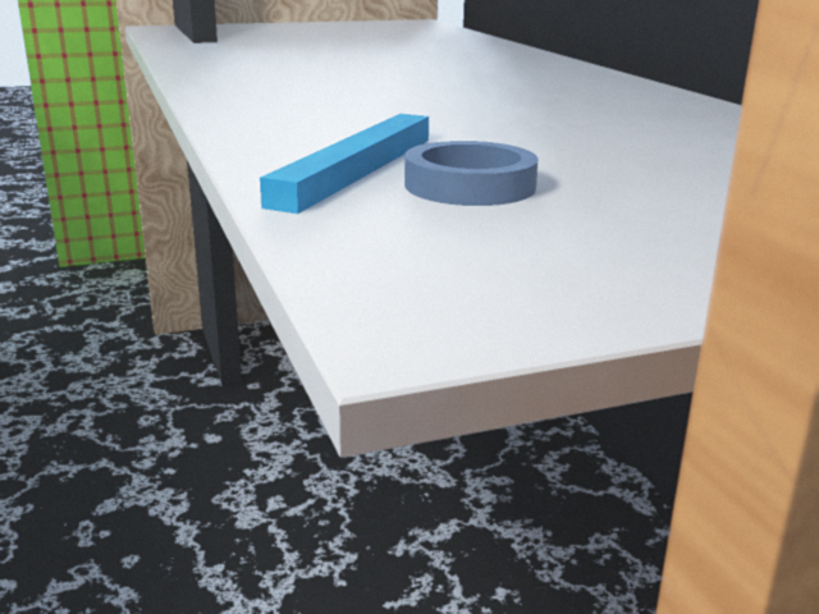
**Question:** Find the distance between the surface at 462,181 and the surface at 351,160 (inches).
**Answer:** about 3.8 inches

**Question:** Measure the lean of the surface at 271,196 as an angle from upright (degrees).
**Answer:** about 0 deg

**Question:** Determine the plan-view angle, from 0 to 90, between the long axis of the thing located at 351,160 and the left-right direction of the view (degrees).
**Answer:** about 67 deg

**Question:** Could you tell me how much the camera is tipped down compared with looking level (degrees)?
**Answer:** about 24 deg

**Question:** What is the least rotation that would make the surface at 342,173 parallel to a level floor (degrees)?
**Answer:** about 90 deg

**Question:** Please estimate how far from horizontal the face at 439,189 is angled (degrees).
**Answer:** about 90 deg

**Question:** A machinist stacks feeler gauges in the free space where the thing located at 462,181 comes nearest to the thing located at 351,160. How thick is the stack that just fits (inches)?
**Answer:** about 1.4 inches

